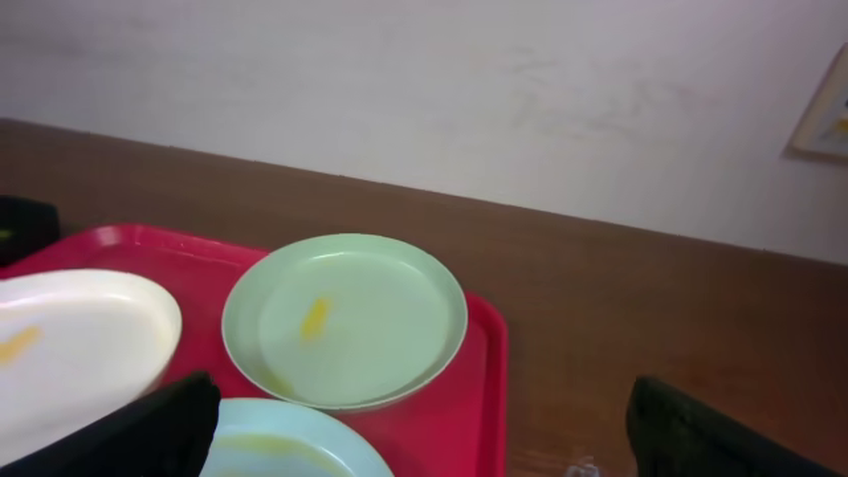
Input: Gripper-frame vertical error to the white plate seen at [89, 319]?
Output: 12.4 centimetres down
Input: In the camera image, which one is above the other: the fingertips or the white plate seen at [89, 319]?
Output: the white plate seen at [89, 319]
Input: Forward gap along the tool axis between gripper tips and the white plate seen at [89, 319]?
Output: 19.9 centimetres
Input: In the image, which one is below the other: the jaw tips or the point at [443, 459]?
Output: the point at [443, 459]
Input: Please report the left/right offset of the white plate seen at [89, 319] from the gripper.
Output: 25.7 centimetres left
